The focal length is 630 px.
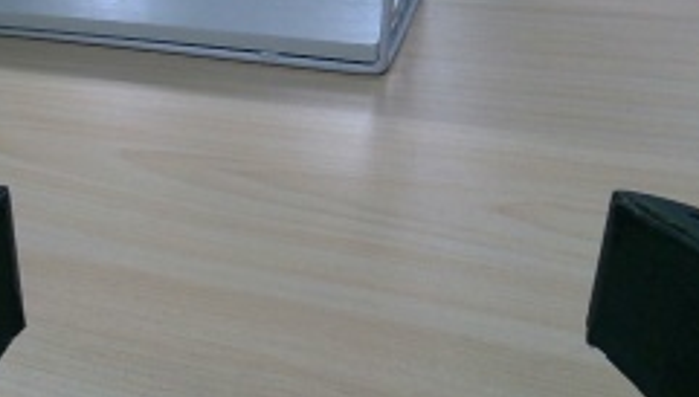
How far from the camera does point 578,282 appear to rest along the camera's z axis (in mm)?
203

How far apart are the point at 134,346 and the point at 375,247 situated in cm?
8.2

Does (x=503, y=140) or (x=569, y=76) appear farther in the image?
(x=569, y=76)

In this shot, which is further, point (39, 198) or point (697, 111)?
point (697, 111)

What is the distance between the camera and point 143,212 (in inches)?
8.53

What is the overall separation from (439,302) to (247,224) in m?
0.068

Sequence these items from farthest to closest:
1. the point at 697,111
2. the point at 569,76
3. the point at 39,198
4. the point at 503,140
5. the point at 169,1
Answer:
the point at 169,1
the point at 569,76
the point at 697,111
the point at 503,140
the point at 39,198

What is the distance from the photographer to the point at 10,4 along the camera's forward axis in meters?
0.386

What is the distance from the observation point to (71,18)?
330mm

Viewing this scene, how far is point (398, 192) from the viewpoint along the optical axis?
9.27 inches

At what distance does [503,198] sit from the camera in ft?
0.773

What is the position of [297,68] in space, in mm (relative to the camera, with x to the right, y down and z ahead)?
(-27, -67, 321)

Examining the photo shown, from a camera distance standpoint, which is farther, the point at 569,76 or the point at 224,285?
the point at 569,76

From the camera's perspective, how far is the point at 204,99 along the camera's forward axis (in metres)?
0.289

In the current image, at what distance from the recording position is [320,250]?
0.207 meters

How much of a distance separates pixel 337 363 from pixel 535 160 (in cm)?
12.9

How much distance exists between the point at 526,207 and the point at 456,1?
0.742 ft

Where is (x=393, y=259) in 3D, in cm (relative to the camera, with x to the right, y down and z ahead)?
(1.3, 1.9, 20.6)

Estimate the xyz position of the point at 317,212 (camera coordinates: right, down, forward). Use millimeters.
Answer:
(-12, 5, 223)

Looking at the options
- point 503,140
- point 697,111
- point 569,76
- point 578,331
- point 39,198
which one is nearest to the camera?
point 578,331

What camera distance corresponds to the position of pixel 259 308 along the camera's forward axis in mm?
184

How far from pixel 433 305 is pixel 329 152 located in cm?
8.8

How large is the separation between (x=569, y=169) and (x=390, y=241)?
8.5cm
